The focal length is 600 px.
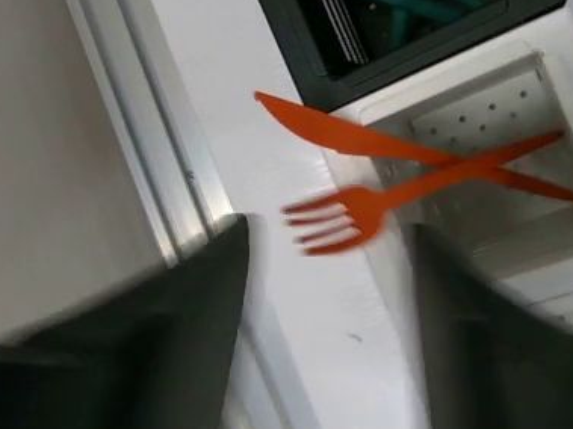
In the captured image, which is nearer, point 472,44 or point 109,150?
point 472,44

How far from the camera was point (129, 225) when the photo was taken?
457 mm

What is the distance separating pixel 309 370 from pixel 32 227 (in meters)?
0.196

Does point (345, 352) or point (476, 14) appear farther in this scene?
point (345, 352)

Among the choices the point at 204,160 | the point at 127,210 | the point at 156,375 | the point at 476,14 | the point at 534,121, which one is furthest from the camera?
the point at 127,210

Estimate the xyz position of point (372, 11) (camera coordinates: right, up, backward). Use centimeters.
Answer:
(4.8, 11.4, -32.1)

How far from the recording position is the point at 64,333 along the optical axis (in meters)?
0.081

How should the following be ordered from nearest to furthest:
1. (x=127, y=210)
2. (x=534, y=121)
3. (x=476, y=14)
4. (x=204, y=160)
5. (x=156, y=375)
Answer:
(x=156, y=375) → (x=476, y=14) → (x=534, y=121) → (x=204, y=160) → (x=127, y=210)

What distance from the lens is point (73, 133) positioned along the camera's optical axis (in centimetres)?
43.9

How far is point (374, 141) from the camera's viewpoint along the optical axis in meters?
0.224

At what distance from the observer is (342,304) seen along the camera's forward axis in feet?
1.259

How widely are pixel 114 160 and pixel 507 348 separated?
42.9 centimetres

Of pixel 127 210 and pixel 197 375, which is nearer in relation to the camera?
pixel 197 375

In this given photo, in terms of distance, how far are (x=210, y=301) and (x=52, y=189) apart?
1.011 feet

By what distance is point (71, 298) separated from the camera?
0.395 m

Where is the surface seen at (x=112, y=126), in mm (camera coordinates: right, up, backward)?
(-135, 70, -477)

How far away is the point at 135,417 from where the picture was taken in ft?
0.300

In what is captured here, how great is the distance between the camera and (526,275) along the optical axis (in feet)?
0.704

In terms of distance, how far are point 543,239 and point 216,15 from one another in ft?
0.813

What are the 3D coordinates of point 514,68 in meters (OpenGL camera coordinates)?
(0.088, 0.056, -0.218)

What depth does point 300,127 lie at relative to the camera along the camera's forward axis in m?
0.211

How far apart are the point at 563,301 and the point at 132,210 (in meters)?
0.336

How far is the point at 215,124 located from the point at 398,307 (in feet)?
0.685
